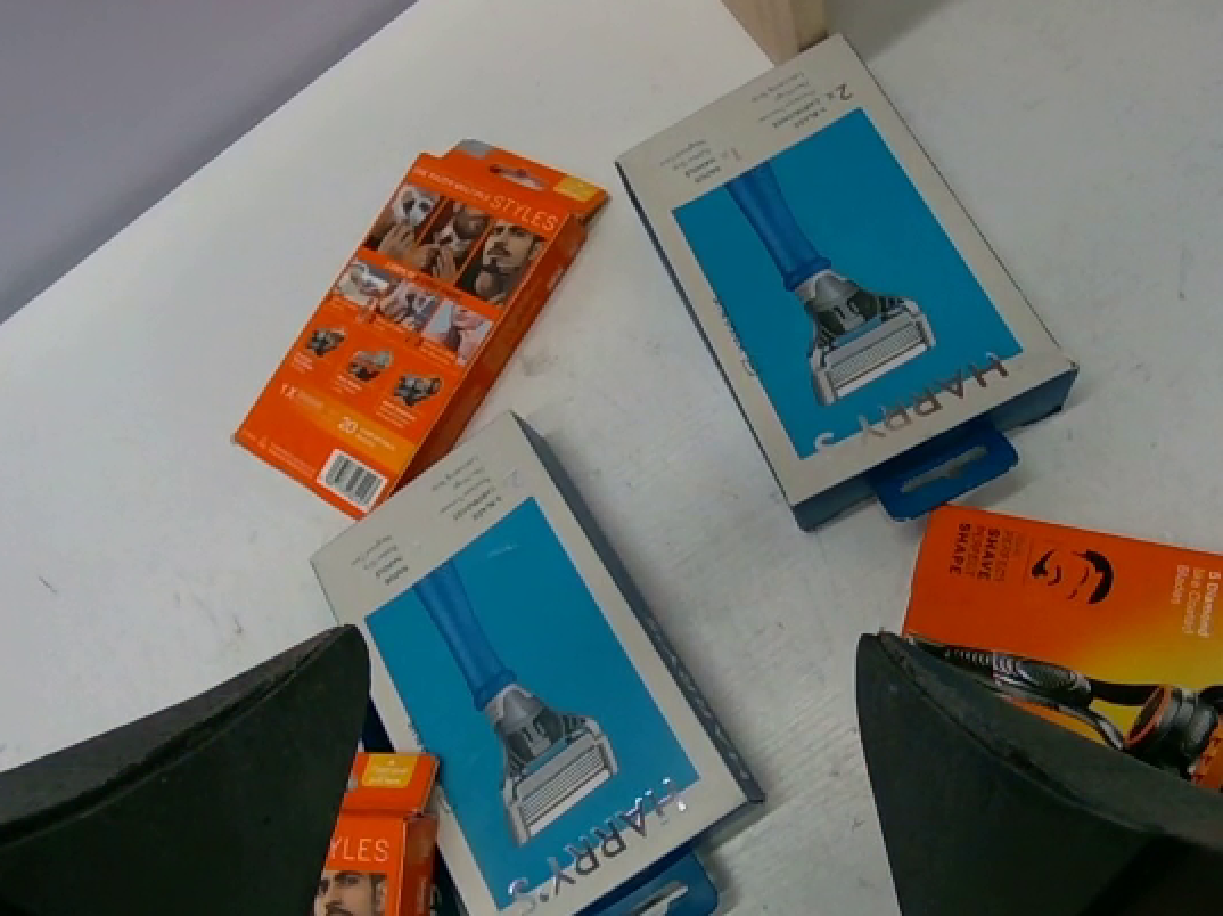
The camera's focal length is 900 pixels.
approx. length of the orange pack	7.7 inches
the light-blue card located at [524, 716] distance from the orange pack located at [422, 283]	8.5 inches
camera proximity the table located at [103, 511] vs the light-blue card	The light-blue card
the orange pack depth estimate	16.7 inches
